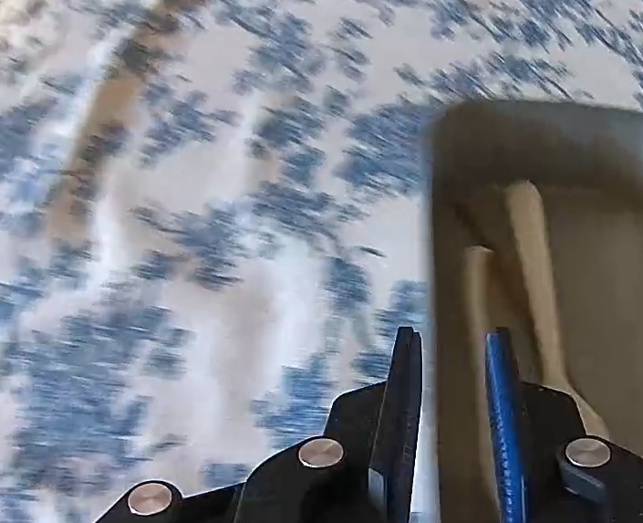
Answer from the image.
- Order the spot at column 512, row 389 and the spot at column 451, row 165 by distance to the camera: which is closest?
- The spot at column 512, row 389
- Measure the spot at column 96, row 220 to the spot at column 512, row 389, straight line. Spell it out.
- Nine inches
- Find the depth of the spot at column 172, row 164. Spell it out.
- Eleven inches
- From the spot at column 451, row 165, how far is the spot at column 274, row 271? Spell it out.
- Three inches
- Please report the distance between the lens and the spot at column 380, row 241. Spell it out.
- Ten inches
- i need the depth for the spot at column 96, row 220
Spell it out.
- Ten inches
